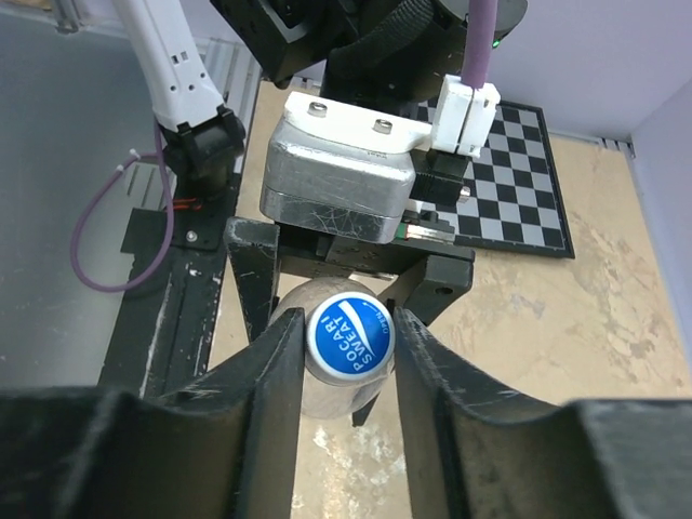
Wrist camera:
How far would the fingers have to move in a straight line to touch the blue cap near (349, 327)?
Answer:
About 13 millimetres
